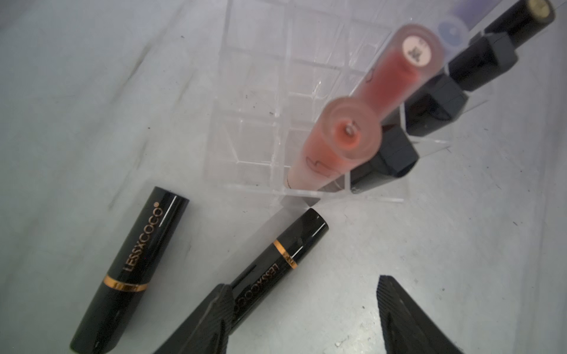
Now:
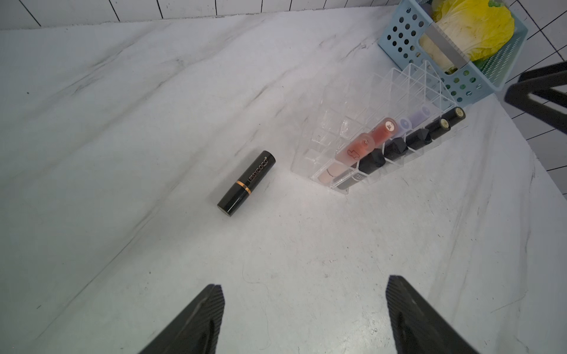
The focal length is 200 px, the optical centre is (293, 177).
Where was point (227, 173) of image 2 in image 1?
[99, 251]
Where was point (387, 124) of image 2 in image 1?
[409, 46]
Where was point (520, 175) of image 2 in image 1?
out of view
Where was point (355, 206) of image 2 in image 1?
[363, 224]
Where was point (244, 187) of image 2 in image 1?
[117, 287]
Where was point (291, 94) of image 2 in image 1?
[203, 47]
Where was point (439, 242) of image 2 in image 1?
[518, 234]
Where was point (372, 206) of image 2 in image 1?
[394, 212]
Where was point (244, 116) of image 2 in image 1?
[114, 120]
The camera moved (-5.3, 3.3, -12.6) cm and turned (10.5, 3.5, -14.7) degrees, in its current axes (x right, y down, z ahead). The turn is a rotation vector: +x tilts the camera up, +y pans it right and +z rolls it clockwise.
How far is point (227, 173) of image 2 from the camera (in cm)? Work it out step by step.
In image 1: (99, 251)
Lens distortion: small
With the camera's turn undone = (99, 251) rotated by (-10.5, -3.5, 14.7) degrees = (39, 240)
Disparity in x = 39 - 227 = -188 px
Pixels from centre = 39 - 293 = -254 px
Depth = (focal length * move right - pixels from centre * move ahead) / disparity = (200 * (-5.3) - (-254) * (-12.6)) / (-188) = (-1060 - 3200.4) / (-188) = -4260.4 / (-188) = 22.7 cm
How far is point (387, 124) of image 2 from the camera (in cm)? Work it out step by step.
In image 1: (409, 46)
Lens distortion: small, but non-square pixels can throw off triangulation
Depth by eye ≈ 19.8 cm
